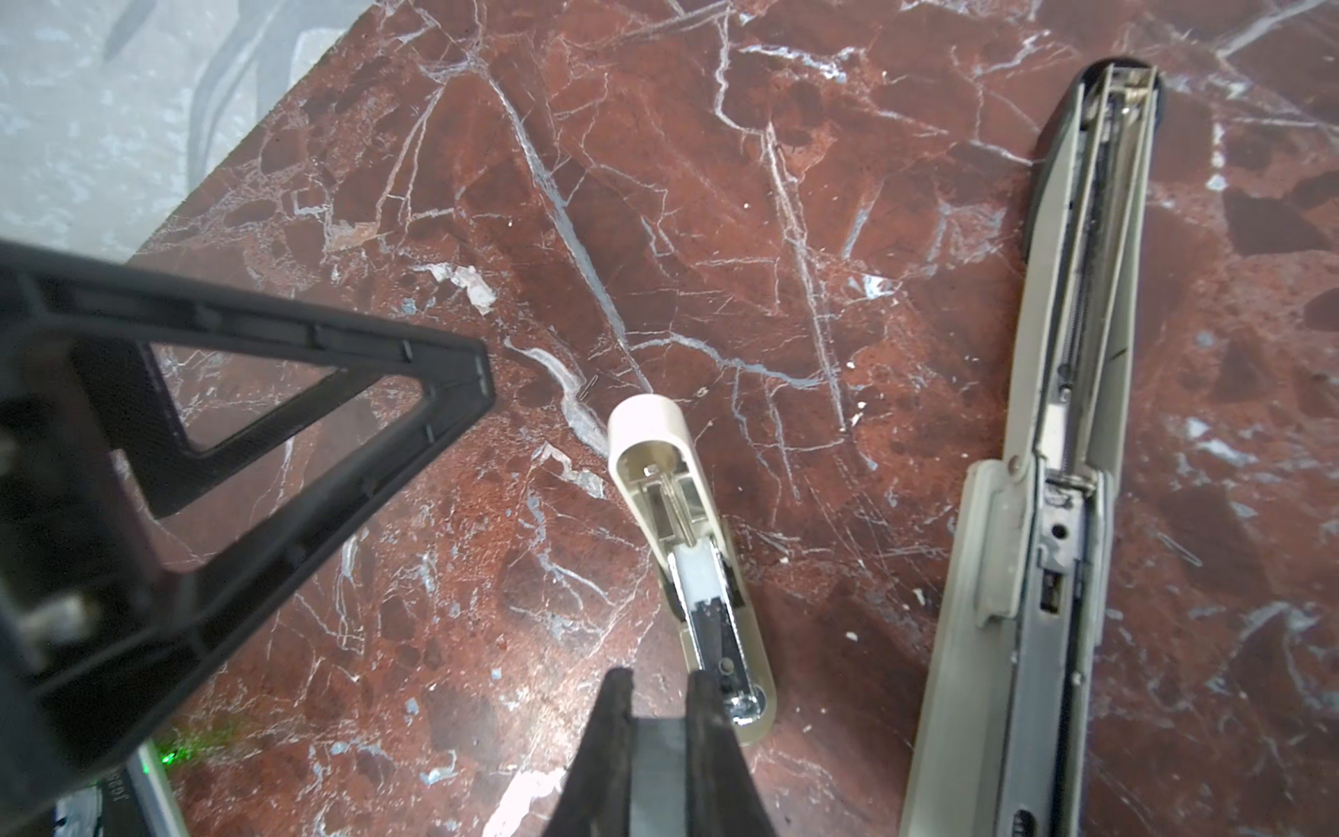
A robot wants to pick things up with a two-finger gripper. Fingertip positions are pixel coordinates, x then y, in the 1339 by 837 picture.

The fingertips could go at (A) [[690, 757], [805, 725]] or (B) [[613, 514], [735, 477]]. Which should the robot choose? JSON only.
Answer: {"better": "B", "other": "slips"}

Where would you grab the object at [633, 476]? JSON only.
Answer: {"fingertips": [[584, 531], [771, 481]]}

